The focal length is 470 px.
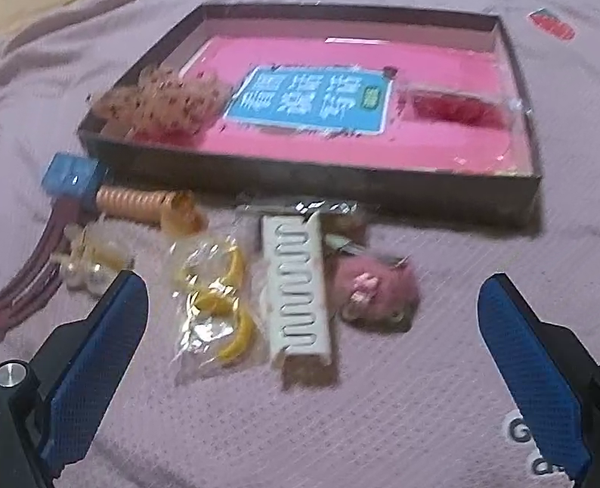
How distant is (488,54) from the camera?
38.3 cm

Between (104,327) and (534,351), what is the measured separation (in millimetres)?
89

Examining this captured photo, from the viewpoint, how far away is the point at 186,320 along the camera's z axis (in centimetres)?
24.1

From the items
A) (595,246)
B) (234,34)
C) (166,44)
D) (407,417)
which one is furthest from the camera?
(234,34)

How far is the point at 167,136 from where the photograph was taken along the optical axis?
1.091 feet

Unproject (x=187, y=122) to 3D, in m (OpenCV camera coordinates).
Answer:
(-0.082, -0.086, 0.322)

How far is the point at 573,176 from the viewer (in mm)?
273

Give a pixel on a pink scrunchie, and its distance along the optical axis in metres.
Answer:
(378, 284), 0.217 metres

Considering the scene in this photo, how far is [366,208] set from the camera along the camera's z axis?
0.27 meters

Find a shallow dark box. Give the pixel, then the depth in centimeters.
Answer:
(317, 181), 26.4 centimeters

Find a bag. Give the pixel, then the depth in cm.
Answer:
(215, 303), 23.6 cm

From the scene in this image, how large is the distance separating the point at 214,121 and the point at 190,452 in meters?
0.24

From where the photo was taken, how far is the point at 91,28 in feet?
1.49

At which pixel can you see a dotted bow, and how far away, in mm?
(159, 106), 314 mm

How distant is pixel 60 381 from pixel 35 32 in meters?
0.55

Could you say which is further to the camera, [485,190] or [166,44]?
[166,44]

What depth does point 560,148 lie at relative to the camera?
0.955 ft

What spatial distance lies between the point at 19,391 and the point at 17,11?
2.753 ft

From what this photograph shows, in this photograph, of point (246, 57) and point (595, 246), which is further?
point (246, 57)

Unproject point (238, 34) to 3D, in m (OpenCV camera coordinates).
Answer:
(-0.065, -0.212, 0.438)

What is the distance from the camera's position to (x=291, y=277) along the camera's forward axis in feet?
0.71
